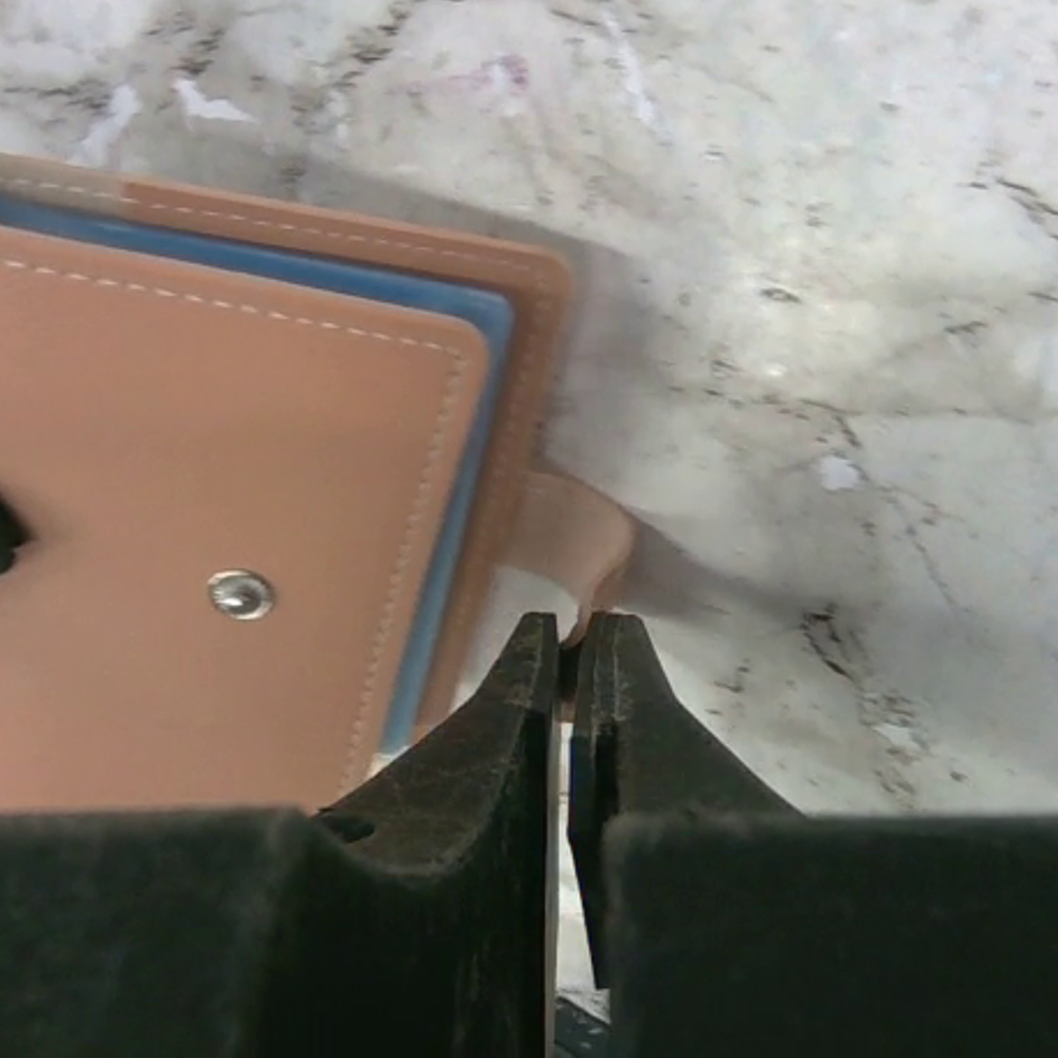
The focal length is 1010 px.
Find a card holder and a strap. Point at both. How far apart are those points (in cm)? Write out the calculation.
Card holder: at (209, 416), depth: about 12.5 cm
Strap: at (569, 548), depth: about 16.7 cm
Gap in the image plane: about 4.6 cm
Depth gap = 16.7 - 12.5 = 4.2 cm
Distance = sqrt(gap in the image plane^2 + depth gap^2) = sqrt(4.6^2 + 4.2^2) = 6.2 cm
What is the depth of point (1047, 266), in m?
0.123
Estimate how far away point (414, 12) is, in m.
0.151
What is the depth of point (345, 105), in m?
0.164
